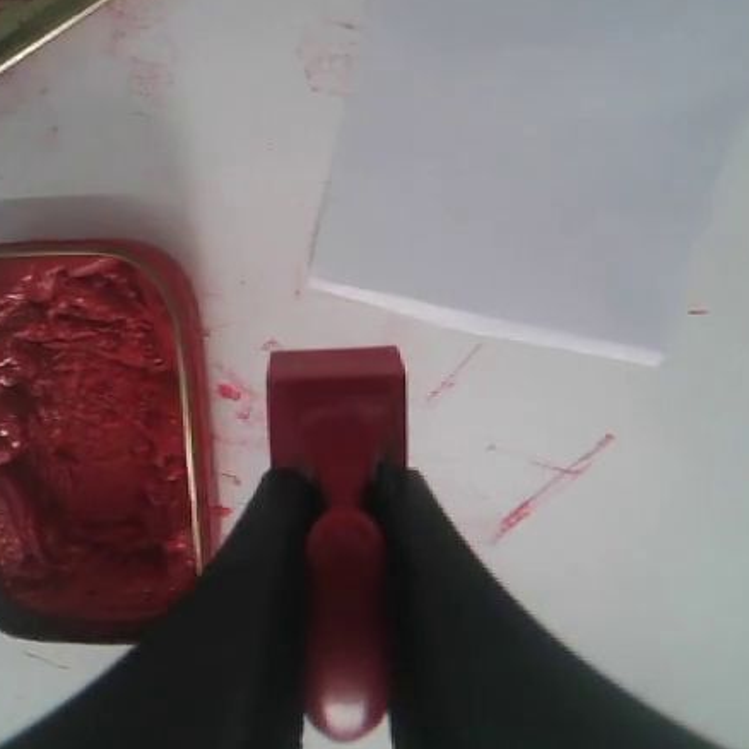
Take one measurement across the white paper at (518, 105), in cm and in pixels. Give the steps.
True size ≈ 10.3 cm
Edge pixels: (359, 70), (728, 152)
Apparent size = sqrt((728 - 359)^2 + (152 - 70)^2) = 378 px
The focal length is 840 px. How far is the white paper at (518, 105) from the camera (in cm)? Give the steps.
Distance from the camera = focal length * true size / apparent size = 840 * 10.3 / 378 = 22.9 cm
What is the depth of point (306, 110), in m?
0.245
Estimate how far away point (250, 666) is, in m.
0.071
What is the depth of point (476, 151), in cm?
24.1
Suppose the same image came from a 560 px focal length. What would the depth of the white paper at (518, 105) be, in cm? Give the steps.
Distance from the camera = focal length * true size / apparent size = 560 * 10.3 / 378 = 15.3 cm
